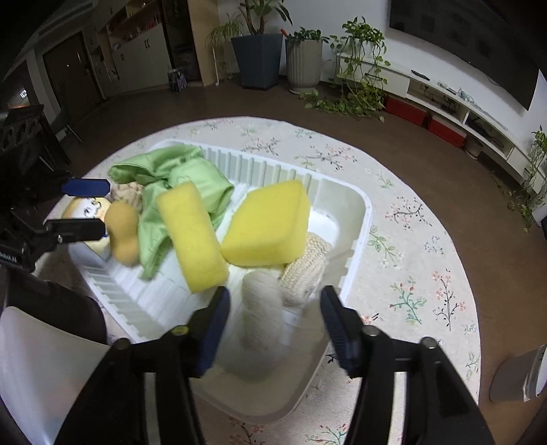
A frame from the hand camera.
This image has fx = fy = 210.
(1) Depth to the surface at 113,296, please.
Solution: Around 127 mm.
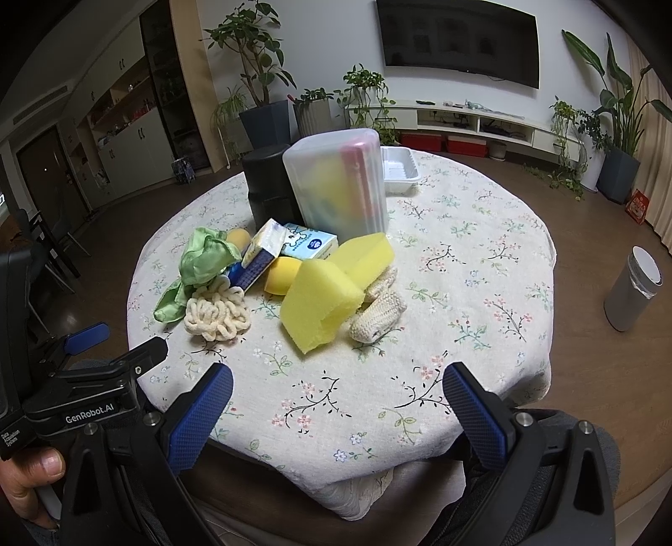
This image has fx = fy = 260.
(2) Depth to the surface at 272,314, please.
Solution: Around 247 mm.
